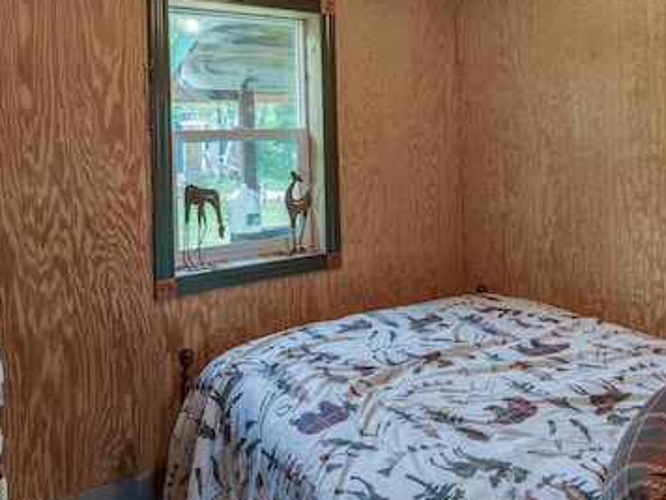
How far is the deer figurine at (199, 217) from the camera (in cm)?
284.1
